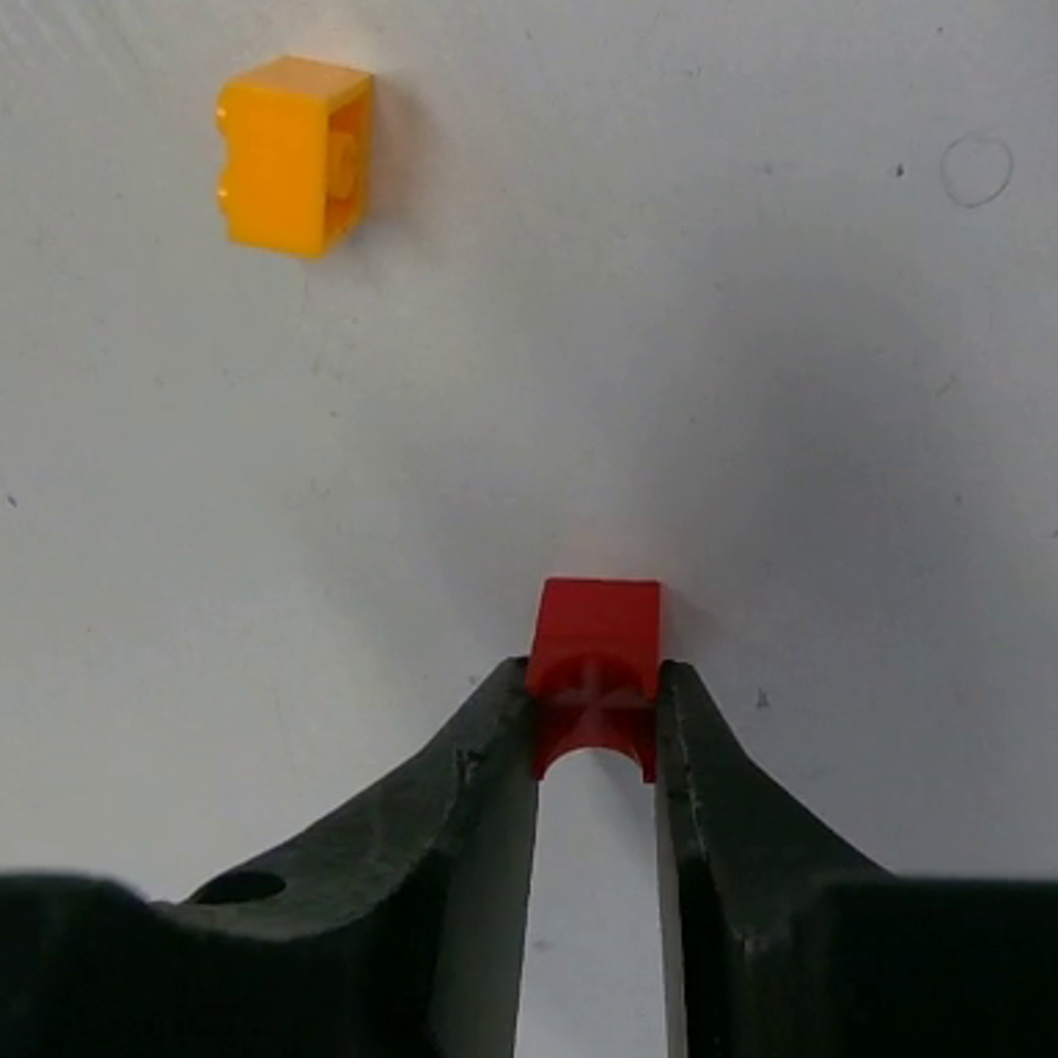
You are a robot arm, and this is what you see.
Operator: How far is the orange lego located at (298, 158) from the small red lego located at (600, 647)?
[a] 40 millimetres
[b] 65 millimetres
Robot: [b] 65 millimetres
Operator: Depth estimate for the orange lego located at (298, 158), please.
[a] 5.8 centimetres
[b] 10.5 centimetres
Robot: [b] 10.5 centimetres
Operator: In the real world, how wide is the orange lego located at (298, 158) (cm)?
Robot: 1.5 centimetres.
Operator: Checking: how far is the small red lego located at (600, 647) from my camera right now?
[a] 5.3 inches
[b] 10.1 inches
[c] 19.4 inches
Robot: [a] 5.3 inches
